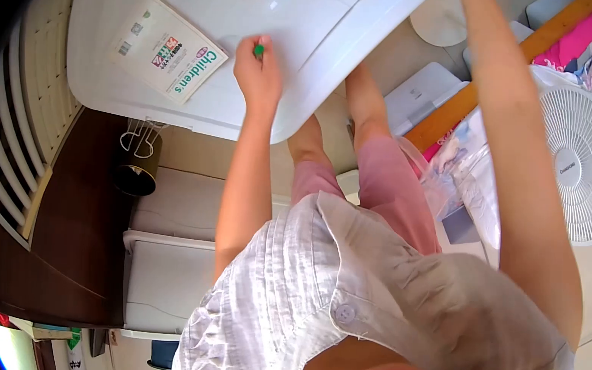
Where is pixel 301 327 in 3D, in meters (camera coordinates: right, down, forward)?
(0.001, 0.087, 0.123)

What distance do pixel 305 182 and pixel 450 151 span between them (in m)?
0.475

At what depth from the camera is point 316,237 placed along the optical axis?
0.558 feet

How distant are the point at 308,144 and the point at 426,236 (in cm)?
41.6

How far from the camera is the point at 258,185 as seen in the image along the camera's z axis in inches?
13.04

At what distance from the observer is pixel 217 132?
46.8cm

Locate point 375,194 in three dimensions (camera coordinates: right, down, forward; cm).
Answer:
(17.9, 2.1, 50.2)

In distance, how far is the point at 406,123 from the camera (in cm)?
79.0

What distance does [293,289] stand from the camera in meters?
0.140

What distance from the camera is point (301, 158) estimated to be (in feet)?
2.115

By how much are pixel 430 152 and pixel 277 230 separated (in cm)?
67.0

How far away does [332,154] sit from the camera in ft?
4.555

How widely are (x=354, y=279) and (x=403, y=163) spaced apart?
437 mm

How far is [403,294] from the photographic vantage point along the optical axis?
5.78 inches

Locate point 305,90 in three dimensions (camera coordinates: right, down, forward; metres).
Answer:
(0.015, -0.190, 0.438)

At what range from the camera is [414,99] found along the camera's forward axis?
0.820 m
